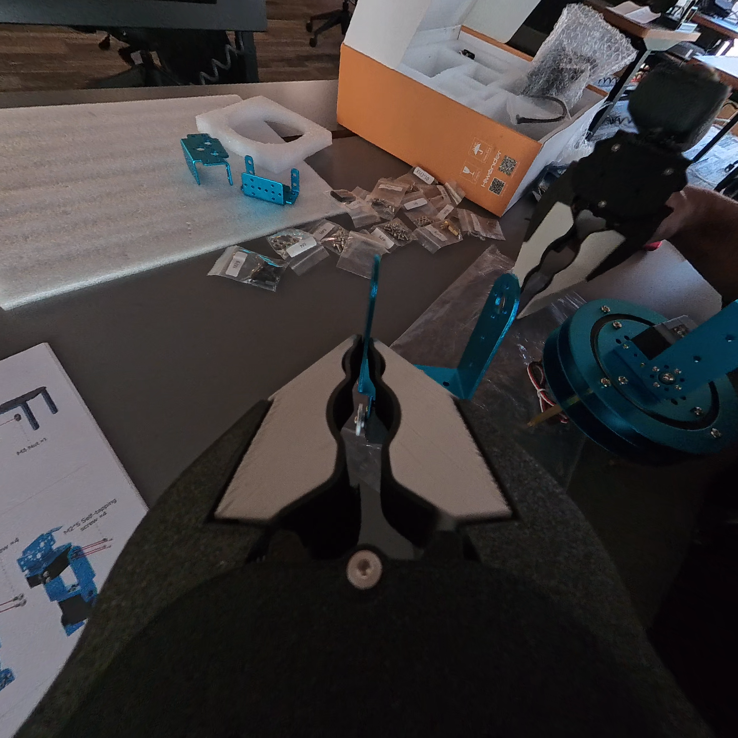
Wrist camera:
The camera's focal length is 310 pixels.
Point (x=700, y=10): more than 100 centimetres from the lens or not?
yes
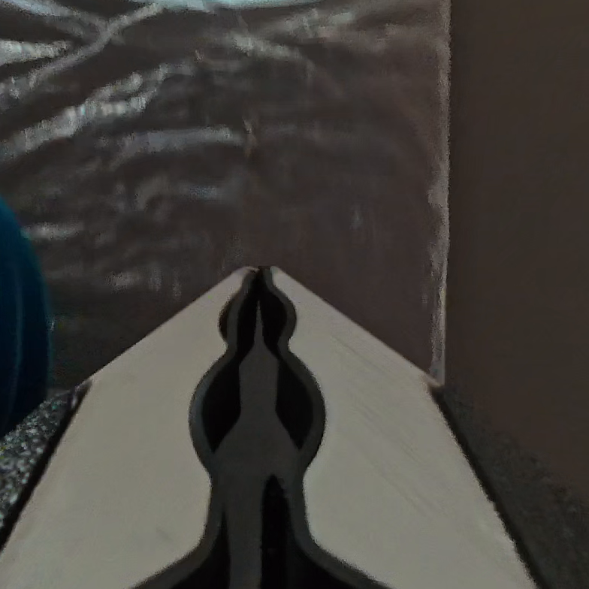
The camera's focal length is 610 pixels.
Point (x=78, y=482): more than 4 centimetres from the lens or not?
yes
